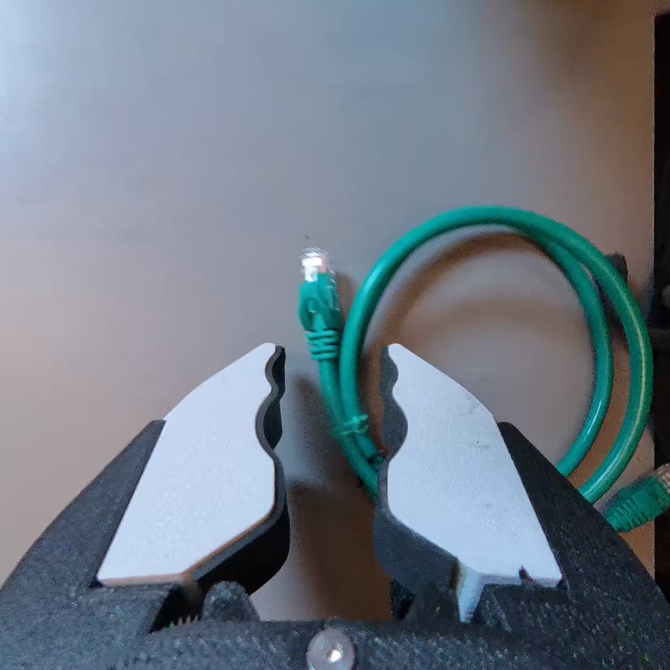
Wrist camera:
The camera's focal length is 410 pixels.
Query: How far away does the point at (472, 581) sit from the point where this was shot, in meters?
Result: ~0.059m
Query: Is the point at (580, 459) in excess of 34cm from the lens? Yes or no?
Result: no
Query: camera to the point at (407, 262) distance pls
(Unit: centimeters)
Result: ~16.8cm
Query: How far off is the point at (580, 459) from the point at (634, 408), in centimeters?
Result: ~2.9cm
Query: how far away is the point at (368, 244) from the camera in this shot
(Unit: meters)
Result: ~0.165m
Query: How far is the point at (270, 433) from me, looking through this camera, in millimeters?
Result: ~98mm
